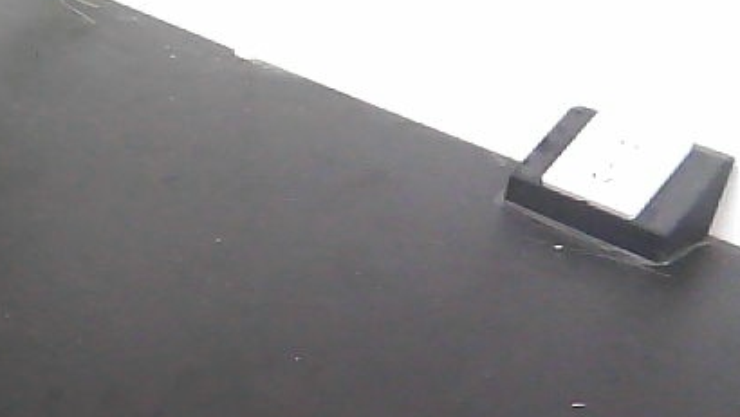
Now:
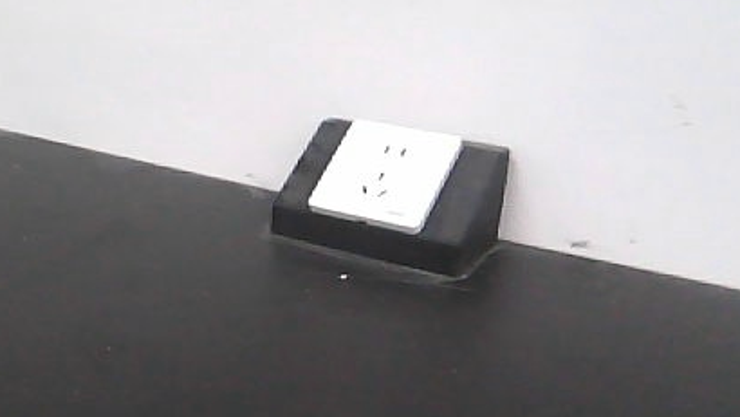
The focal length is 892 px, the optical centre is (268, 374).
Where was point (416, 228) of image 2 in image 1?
[631, 215]
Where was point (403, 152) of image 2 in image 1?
[636, 147]
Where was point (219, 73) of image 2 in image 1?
[488, 52]
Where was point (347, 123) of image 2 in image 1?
[592, 113]
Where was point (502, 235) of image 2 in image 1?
[713, 232]
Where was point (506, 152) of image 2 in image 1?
[731, 161]
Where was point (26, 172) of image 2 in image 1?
[309, 115]
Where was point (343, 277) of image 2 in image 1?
[558, 247]
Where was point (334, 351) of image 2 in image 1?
[536, 306]
